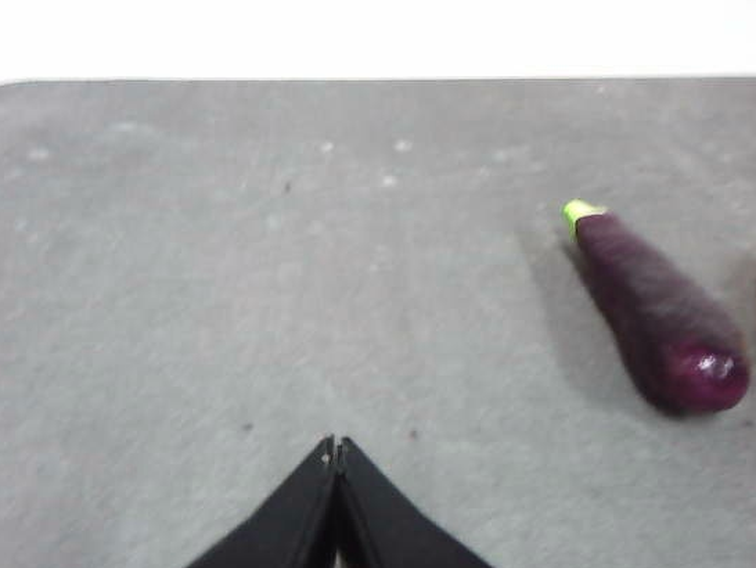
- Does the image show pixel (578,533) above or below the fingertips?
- In the image, pixel (578,533) is below the fingertips.
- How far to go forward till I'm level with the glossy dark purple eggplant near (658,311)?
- About 6.3 in along the axis.
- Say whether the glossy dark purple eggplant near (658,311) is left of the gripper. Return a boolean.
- false
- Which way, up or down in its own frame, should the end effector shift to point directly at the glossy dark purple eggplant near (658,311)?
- It's down.
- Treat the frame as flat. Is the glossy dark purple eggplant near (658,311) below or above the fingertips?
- The glossy dark purple eggplant near (658,311) appears above the fingertips in the frame.
